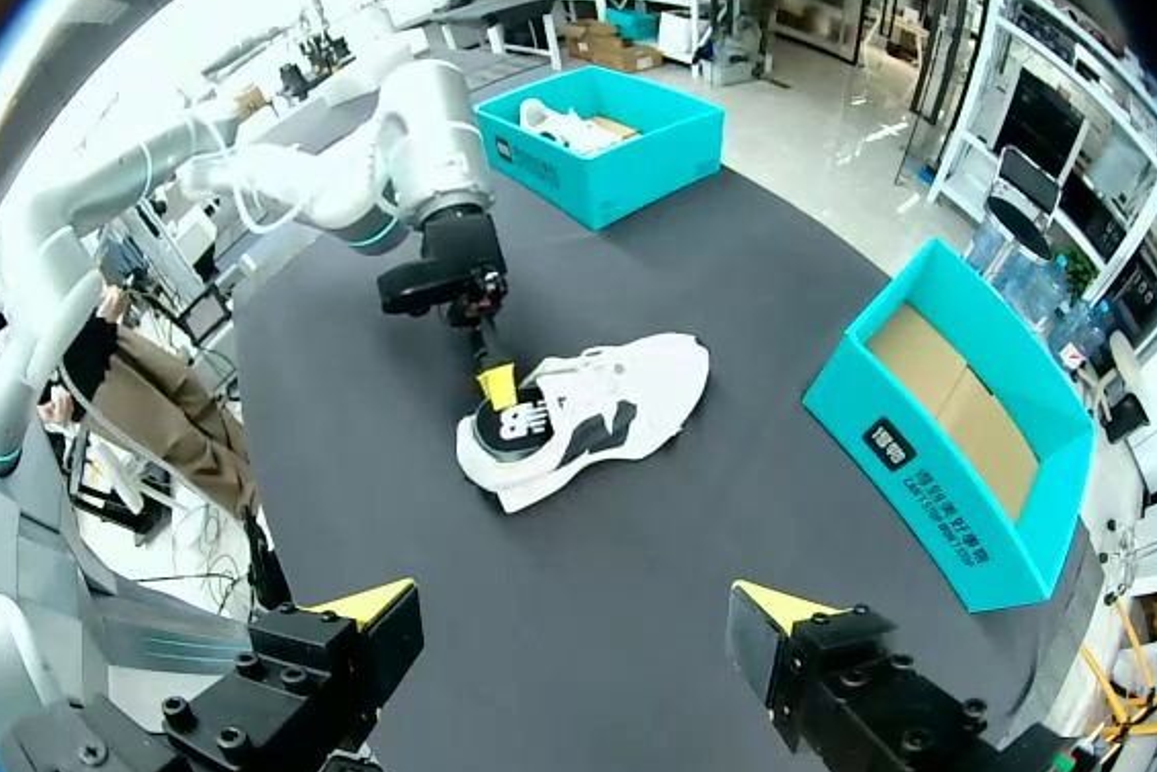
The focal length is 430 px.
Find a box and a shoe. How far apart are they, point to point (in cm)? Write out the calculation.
Box: at (943, 398), depth ≈ 43.1 cm
Shoe: at (607, 404), depth ≈ 41.5 cm
Offset in the image plane ≈ 47.2 cm
Depth offset = 43.1 - 41.5 = 1.6 cm
Distance = √(offset in the image plane² + depth offset²) = √(47.2² + 1.6²) = 47.2 cm
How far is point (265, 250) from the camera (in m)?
0.845
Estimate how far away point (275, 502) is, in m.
0.507
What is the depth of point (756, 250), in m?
0.571
